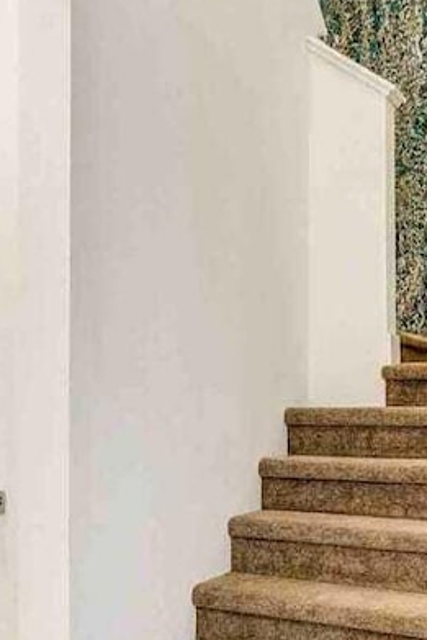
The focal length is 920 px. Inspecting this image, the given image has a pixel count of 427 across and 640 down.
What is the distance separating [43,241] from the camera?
2206mm

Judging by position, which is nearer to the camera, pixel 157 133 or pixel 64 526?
pixel 64 526

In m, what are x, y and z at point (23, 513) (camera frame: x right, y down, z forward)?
(-0.46, 0.47, 2.21)

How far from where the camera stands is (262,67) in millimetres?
3434

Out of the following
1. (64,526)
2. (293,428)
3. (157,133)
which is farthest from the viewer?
(293,428)

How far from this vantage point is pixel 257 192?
333 centimetres

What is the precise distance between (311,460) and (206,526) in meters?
0.48

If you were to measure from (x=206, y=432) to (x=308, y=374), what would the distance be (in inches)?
40.2

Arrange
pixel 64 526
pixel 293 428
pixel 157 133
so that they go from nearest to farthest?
pixel 64 526 → pixel 157 133 → pixel 293 428

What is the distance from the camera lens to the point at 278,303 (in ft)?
11.5

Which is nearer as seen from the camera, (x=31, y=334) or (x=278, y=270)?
(x=31, y=334)

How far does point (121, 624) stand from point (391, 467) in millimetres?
1033

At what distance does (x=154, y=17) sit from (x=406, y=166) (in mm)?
2523

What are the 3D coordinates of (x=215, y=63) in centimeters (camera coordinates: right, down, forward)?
(0, -83, 302)

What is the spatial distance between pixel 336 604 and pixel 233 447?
70cm

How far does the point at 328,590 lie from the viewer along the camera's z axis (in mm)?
2662

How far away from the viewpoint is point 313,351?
12.5 feet

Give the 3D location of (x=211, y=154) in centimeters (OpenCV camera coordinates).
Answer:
(-1, -53, 296)

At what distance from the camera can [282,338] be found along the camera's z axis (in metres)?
3.53

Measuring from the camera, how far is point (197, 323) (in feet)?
9.25

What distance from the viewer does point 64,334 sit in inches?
85.3

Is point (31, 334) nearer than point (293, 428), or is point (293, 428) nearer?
point (31, 334)

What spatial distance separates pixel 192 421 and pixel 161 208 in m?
0.64
